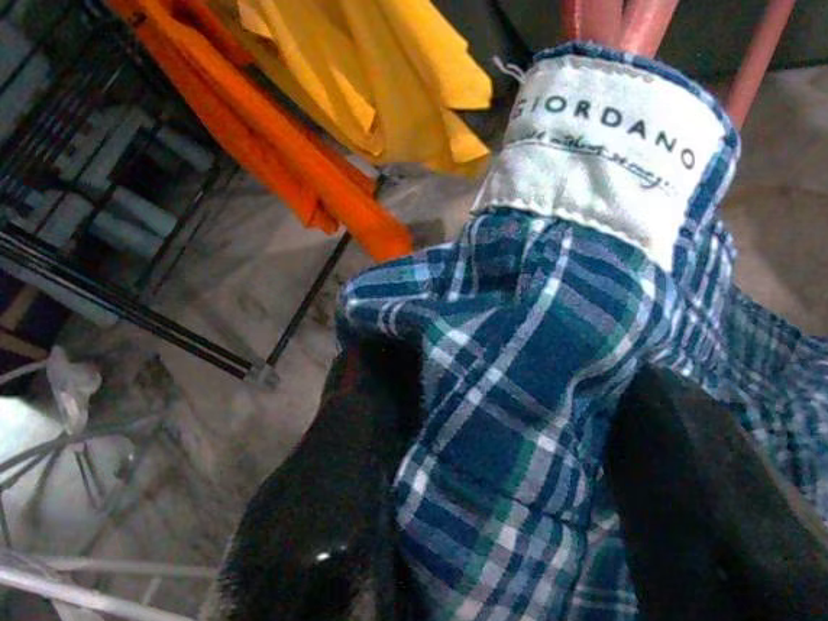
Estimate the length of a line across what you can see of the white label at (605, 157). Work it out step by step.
Physical size ≈ 3.2 cm
Opposite edges: (510, 119), (691, 193)
Apparent size = √((691 - 510)² + (193 - 119)²) = 196 px
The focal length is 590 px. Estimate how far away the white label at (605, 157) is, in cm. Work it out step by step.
Distance = focal length · physical size / apparent size = 590 · 3.2 / 196 = 9.6 cm
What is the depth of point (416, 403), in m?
0.08
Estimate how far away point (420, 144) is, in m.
0.83
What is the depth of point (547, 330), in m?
0.08
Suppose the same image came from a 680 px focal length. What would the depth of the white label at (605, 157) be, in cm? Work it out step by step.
Distance = focal length · physical size / apparent size = 680 · 3.2 / 196 = 11.1 cm
